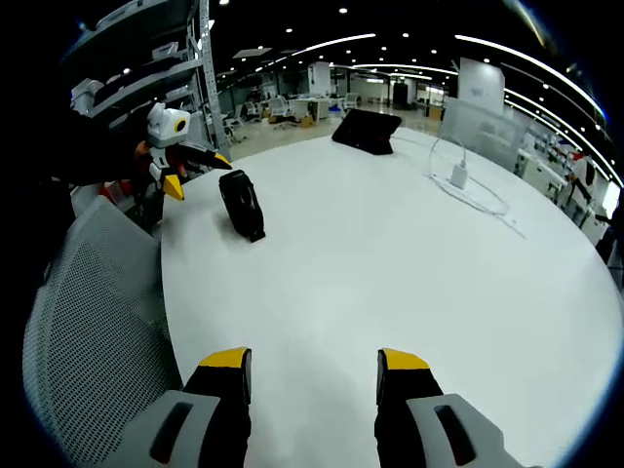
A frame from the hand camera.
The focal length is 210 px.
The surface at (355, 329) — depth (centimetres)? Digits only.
18.4

